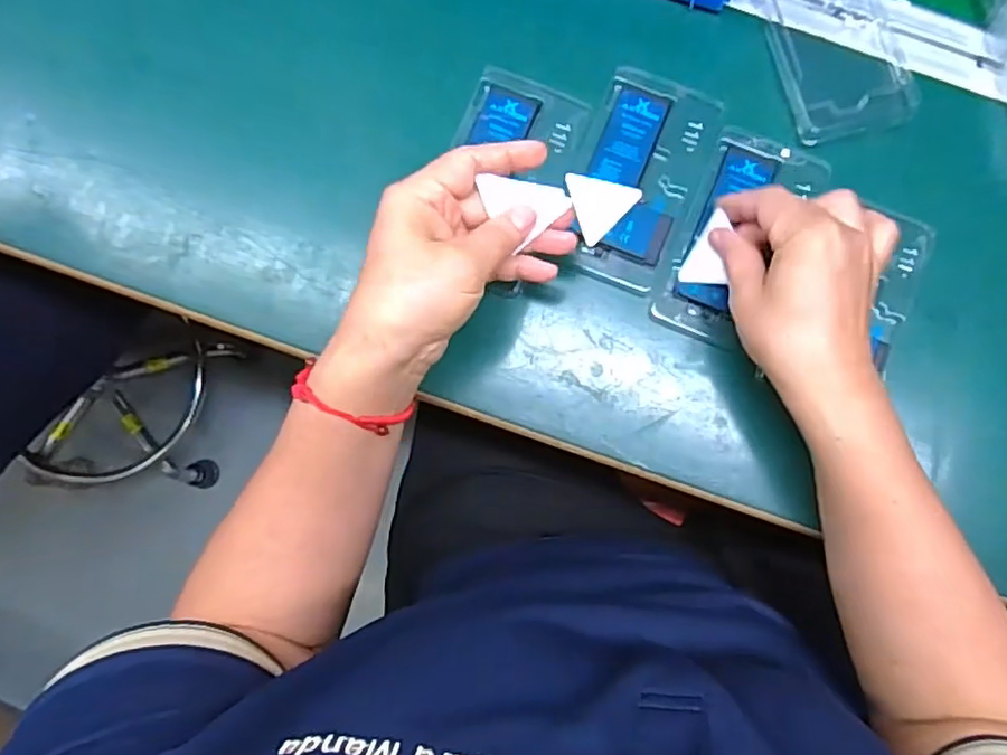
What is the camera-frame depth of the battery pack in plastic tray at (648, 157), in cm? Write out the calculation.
Opposite edges: (675, 84), (605, 281)
Actual size across the view ≈ 13.0 cm
Size in pixels = √((675 - 605)² + (281 - 84)²) = 209 px
Focal length ≈ 670 px
Depth = focal length × actual size / size in pixels = 670 × 13.0 / 209 = 41.7 cm
